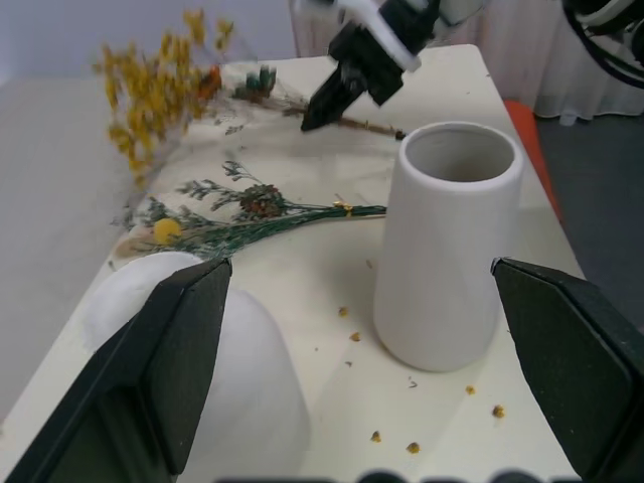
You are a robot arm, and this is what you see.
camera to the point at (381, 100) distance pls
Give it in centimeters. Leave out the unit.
34.6
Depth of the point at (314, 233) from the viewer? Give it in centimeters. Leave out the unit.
36.6
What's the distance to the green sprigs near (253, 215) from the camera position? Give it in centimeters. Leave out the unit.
36.4
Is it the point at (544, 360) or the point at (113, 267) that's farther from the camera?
point at (113, 267)
